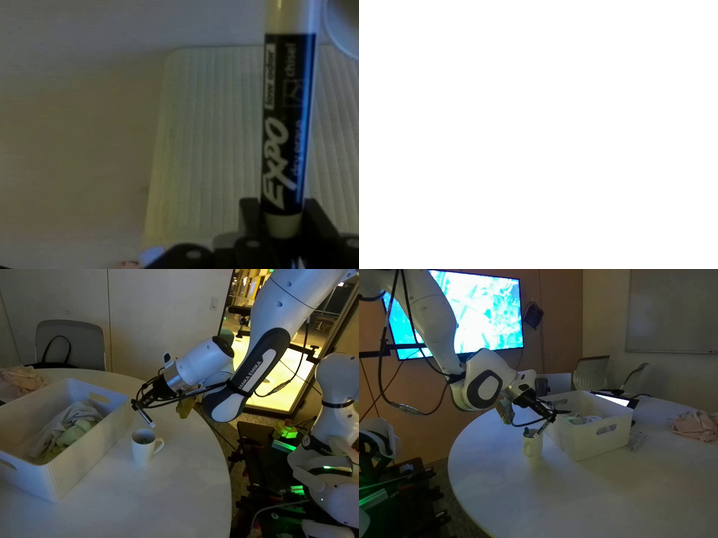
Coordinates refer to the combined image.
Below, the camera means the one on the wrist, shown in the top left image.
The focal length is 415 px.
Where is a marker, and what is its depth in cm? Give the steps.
Position in the image: (287, 103)
Edges: (262, 103), (311, 106)
Size in pixels = sqrt((311 - 262)^2 + (106 - 103)^2) = 49 px
Real size ≈ 1.6 cm
Distance from the camera = focal length * real size / size in pixels = 415 * 1.6 / 49 = 13.6 cm
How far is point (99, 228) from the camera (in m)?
0.651
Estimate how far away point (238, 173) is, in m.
0.233
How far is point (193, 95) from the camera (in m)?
0.275
